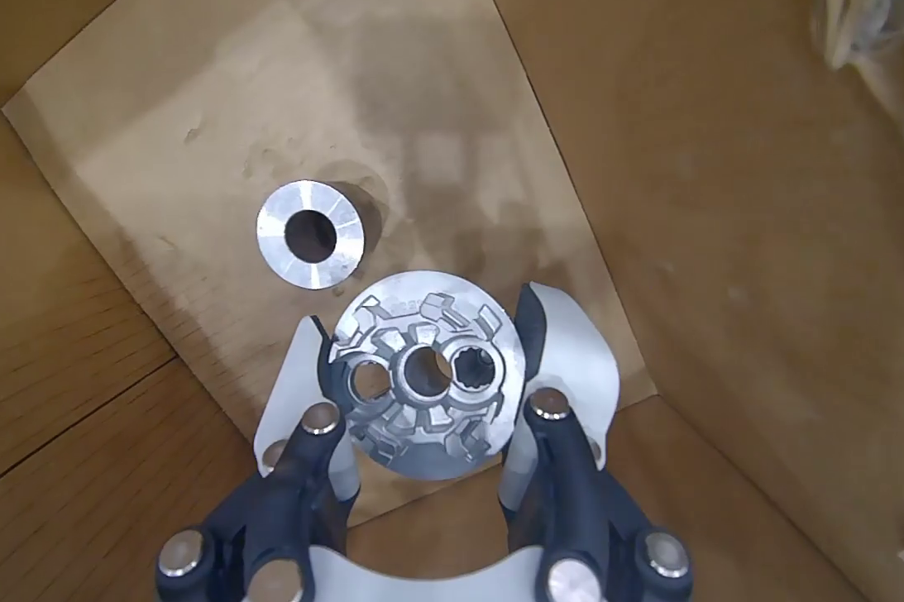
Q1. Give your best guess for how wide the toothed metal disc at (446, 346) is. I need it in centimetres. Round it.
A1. 5 cm

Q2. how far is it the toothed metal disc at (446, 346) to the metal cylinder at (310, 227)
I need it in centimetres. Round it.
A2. 8 cm

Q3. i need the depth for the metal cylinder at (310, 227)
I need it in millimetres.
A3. 152 mm

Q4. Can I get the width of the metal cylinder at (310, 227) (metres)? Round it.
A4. 0.04 m

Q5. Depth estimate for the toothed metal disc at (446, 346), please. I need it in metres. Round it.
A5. 0.11 m

